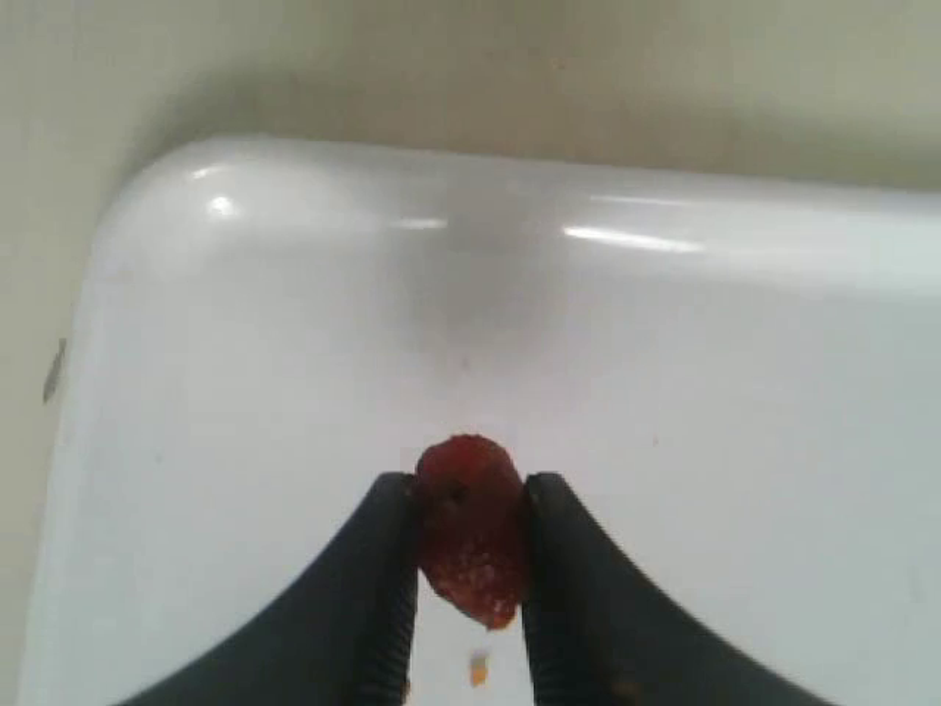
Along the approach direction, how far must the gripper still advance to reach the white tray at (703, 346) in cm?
4.1 cm.
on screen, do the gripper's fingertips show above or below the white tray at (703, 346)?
Below.
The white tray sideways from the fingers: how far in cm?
5.1 cm right.
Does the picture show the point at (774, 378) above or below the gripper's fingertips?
Above.
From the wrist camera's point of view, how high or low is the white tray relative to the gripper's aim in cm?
1.4 cm up.
